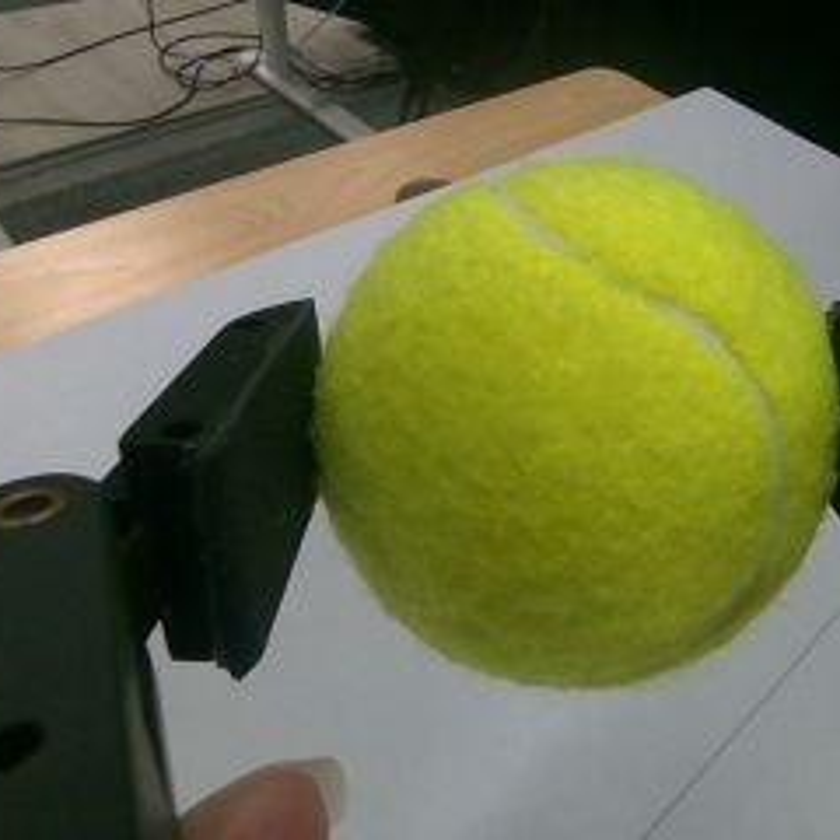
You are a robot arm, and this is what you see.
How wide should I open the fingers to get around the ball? about 6.6 cm
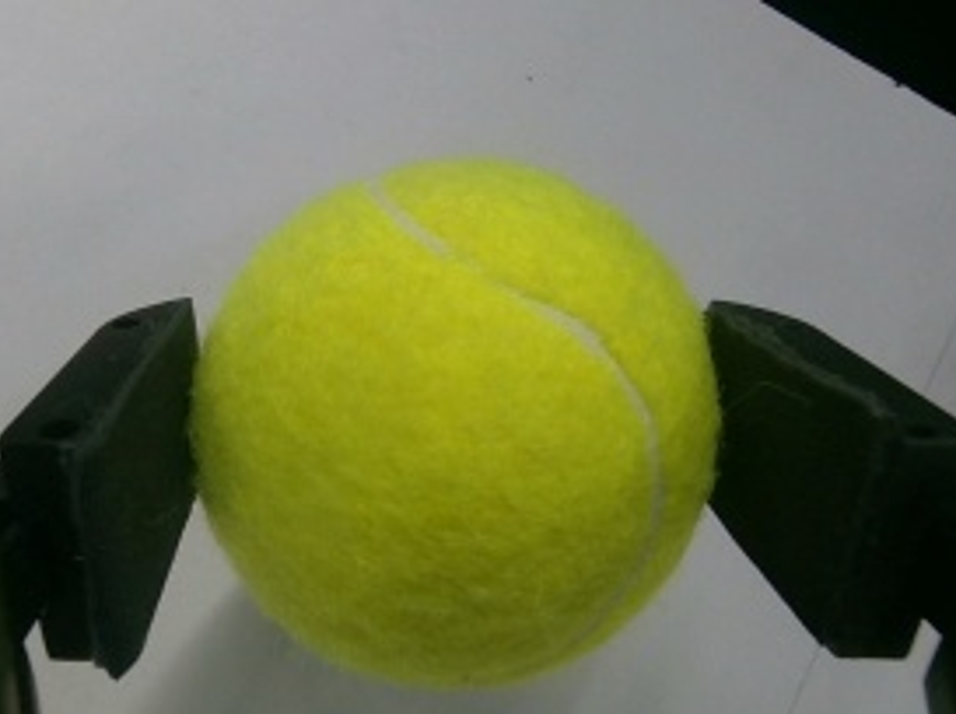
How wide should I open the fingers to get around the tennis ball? about 6.7 cm
